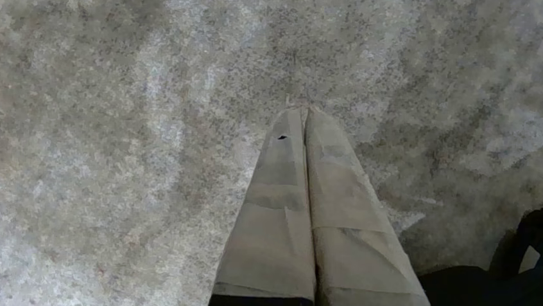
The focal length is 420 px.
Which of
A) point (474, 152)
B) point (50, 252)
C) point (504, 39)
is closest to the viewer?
point (504, 39)

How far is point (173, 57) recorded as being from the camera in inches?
17.84

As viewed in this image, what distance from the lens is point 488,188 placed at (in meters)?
0.50

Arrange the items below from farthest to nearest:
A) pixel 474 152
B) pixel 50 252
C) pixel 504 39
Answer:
pixel 50 252 → pixel 474 152 → pixel 504 39

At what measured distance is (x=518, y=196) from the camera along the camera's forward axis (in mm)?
500

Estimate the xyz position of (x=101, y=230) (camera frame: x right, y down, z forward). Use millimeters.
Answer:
(-214, 97, 518)

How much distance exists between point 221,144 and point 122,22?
17.1 cm

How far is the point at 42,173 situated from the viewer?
496 mm

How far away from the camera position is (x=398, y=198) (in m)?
0.50

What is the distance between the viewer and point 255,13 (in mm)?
439

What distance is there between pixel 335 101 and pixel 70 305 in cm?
43.6

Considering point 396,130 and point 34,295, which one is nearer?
point 396,130

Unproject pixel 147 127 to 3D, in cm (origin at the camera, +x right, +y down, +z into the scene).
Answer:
(-14.3, -2.9, 47.7)

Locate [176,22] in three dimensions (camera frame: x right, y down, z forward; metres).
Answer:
(-0.103, -0.140, 0.442)

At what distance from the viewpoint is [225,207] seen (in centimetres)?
50.8

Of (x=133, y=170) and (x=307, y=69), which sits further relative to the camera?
(x=133, y=170)

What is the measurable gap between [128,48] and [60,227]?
0.24 meters

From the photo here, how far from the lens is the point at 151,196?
1.650 ft

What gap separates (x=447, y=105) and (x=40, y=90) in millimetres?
461

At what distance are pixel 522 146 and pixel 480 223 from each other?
0.10m

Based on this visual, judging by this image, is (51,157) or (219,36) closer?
(219,36)

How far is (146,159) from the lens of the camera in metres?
0.49

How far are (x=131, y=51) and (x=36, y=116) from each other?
5.51 inches
